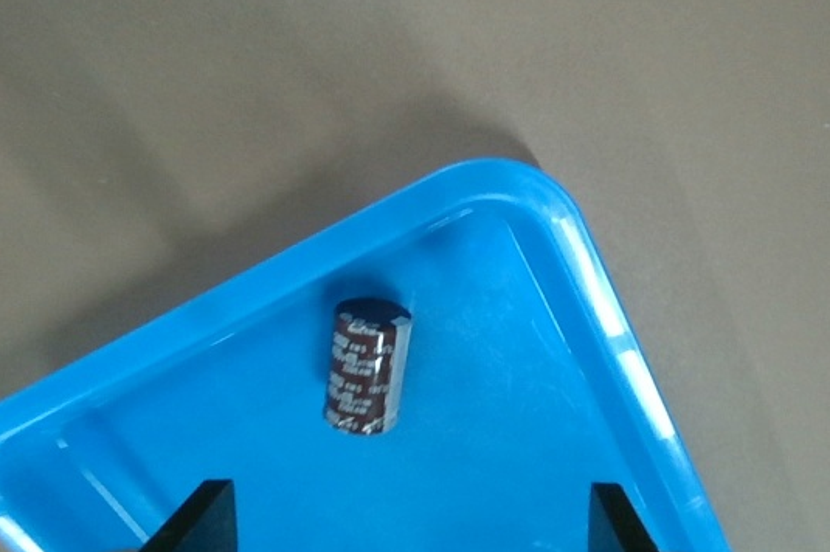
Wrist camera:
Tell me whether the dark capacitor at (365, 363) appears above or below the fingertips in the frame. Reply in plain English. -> In the frame, the dark capacitor at (365, 363) is above the fingertips.
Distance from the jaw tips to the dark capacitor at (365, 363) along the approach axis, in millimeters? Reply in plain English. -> Roughly 57 mm.
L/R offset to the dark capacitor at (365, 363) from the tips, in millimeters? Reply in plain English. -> 21 mm left, roughly.
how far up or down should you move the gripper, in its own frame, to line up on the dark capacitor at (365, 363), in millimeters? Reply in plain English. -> A correction of 30 mm up.
